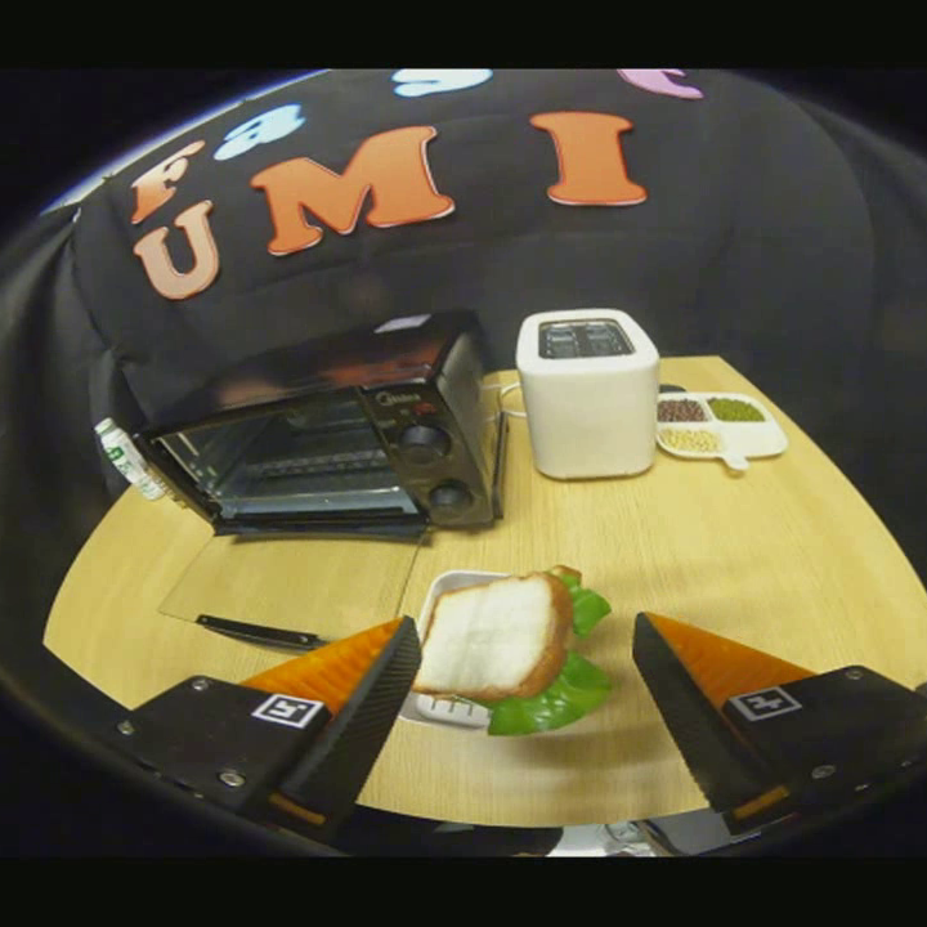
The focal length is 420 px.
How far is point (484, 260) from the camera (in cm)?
66.5
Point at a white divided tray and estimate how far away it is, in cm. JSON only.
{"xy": [746, 439], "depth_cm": 41.7}
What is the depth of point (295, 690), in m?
0.087
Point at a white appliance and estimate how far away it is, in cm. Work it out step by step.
Pixel: (585, 355)
Opposite edges: (523, 393), (657, 393)
Span in the image = 657 - 523 = 134 px
Real span ≈ 11.6 cm
Distance = focal length * real span / span in the image = 420 * 11.6 / 134 = 36.4 cm
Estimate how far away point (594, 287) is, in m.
0.693
